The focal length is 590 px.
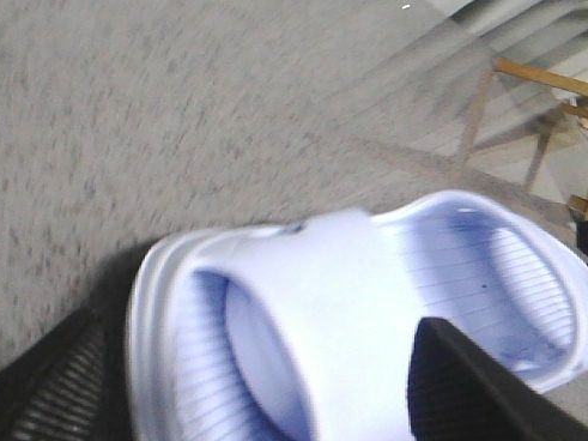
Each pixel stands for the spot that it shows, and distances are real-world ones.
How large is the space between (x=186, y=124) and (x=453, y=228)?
0.472ft

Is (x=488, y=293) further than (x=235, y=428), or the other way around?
(x=488, y=293)

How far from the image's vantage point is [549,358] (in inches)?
10.30

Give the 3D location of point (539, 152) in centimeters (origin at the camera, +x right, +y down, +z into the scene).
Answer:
(37.2, -10.4, 92.1)

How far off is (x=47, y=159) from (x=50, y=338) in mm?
120

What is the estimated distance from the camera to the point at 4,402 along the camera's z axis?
7.8 centimetres

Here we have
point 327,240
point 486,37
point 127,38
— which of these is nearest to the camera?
point 327,240

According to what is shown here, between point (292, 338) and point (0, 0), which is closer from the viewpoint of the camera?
point (292, 338)

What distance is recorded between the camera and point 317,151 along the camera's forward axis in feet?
1.179

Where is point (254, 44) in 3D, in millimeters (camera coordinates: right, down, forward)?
(-24, -106, 351)

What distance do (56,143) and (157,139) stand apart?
0.050 metres

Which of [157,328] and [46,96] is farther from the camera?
[46,96]

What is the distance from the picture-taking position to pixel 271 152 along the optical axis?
12.47 inches

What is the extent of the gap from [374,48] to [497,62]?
1.698 feet

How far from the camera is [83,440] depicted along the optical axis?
101mm

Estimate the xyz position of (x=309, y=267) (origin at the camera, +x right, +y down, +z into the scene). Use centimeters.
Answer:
(0.5, 1.7, 21.0)

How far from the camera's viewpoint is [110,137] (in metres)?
0.227

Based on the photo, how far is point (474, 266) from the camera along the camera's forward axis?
303 mm

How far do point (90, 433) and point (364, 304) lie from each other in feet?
0.410

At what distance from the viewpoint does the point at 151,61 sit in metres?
0.266

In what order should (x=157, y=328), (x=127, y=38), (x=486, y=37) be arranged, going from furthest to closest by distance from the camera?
1. (x=486, y=37)
2. (x=127, y=38)
3. (x=157, y=328)

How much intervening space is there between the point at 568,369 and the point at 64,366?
0.709 ft

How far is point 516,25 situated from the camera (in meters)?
0.956
